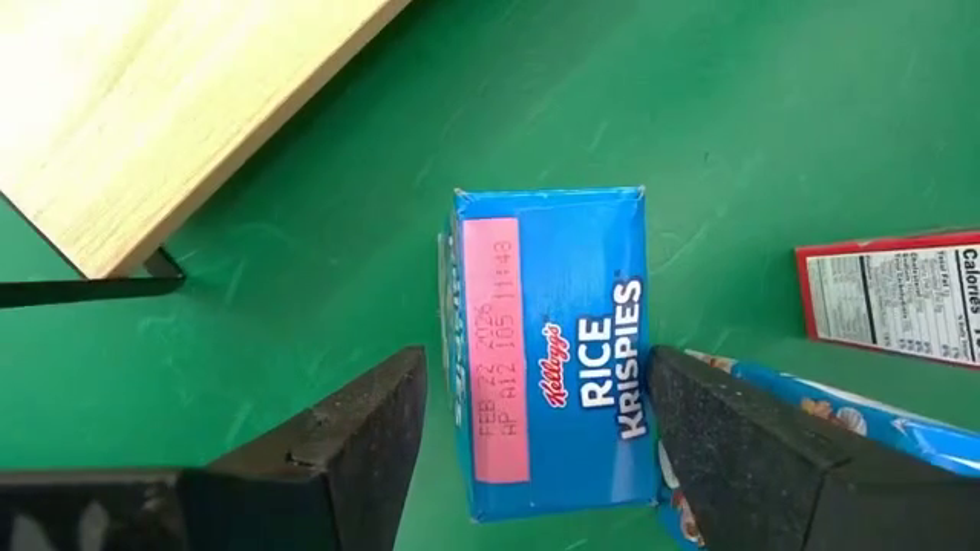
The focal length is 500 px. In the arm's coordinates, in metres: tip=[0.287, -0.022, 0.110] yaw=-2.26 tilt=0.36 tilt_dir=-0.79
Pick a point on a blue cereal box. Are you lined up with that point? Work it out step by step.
Blue cereal box: at (552, 352)
Spot straight below the gripper: (540, 366)
Gap right in the image ≈ 0.002 m
Gap up in the image ≈ 0.004 m
Image right, in the arm's axes = (cos(yaw), sin(yaw)) = (cos(-2.26), sin(-2.26)) = (-0.636, -0.772)
Image up, in the arm's axes = (-sin(yaw), cos(yaw)) = (0.772, -0.636)
Move = gap right × image right + gap up × image up = 0.002 × (-0.636, -0.772) + 0.004 × (0.772, -0.636) = (0.002, -0.004) m
New position = tip + move = (0.287, -0.022) + (0.002, -0.004) = (0.289, -0.026) m
Distance to move = √(0.002² + (-0.004)²) = 0.004 m
Lined up (within 0.02 m)? 0.004 < 0.02, so yes
